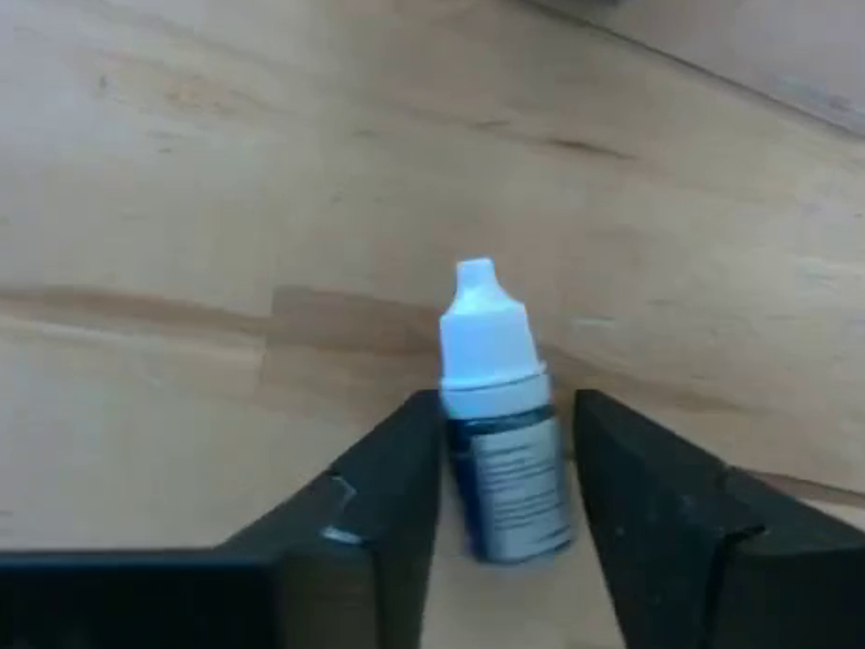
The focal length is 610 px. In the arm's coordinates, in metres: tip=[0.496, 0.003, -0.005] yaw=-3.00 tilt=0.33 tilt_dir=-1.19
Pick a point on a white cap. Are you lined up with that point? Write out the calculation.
White cap: pixel (487, 343)
Where the gripper would land: (521, 424)
Offset right in the picture ≈ -0.005 m
Offset up in the picture ≈ 0.016 m
Picture right, in the arm's axes = (cos(yaw), sin(yaw)) = (cos(-3.00), sin(-3.00)) = (-0.990, -0.141)
Picture up, in the arm's axes = (-sin(yaw), cos(yaw)) = (0.141, -0.990)
Move = offset right × picture right + offset up × picture up = -0.005 × (-0.990, -0.141) + 0.016 × (0.141, -0.990) = (0.007, -0.015) m
Goal = tip + move = (0.496, 0.003) + (0.007, -0.015) = (0.503, -0.012) m
Distance to move = √(0.007² + (-0.015)²) = 0.017 m
Lined up (within 0.02 m)? 0.017 < 0.02, so yes
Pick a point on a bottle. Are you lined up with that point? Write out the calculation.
Bottle: pixel (495, 390)
Where the gripper would land: (521, 424)
Offset right in the picture ≈ -0.004 m
Offset up in the picture ≈ 0.009 m
Picture right, in the arm's axes = (cos(yaw), sin(yaw)) = (cos(-3.00), sin(-3.00)) = (-0.990, -0.141)
Picture up, in the arm's axes = (-sin(yaw), cos(yaw)) = (0.141, -0.990)
Move = offset right × picture right + offset up × picture up = -0.004 × (-0.990, -0.141) + 0.009 × (0.141, -0.990) = (0.005, -0.008) m
Goal = tip + move = (0.496, 0.003) + (0.005, -0.008) = (0.501, -0.005) m
Distance to move = √(0.005² + (-0.008)²) = 0.009 m
Lined up (within 0.02 m)? 0.009 < 0.02, so yes
